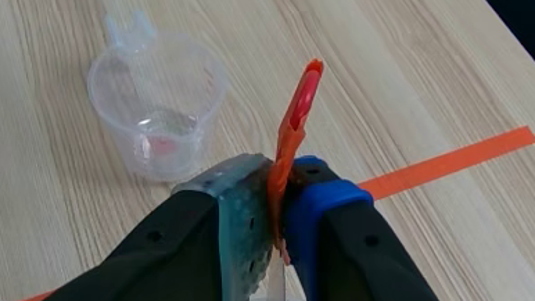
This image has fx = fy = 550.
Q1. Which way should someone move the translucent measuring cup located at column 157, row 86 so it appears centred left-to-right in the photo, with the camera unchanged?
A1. right

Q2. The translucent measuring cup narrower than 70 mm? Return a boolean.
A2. false

